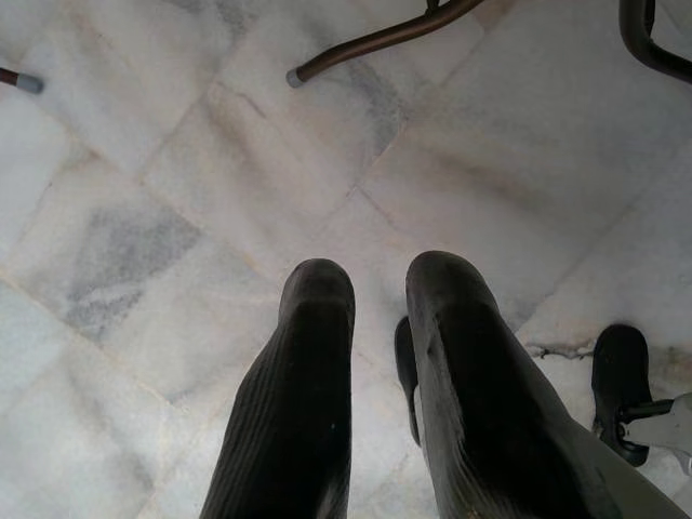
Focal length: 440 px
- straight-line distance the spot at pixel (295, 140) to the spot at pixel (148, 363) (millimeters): 422
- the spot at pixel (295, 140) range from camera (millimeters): 691
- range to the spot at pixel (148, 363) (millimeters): 687
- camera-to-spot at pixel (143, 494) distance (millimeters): 684
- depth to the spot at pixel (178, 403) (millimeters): 682
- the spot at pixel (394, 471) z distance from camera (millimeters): 652
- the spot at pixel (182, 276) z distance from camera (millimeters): 686
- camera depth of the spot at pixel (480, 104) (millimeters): 668
